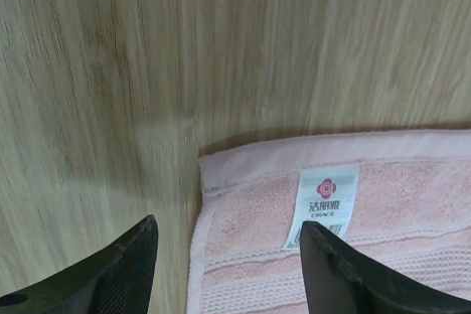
Does the end effector need a leftward or rightward shift to align with the large plain salmon-pink terry towel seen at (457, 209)?

right

How much reach is still needed along the approach axis to get level with the large plain salmon-pink terry towel in centimeters?

5 cm

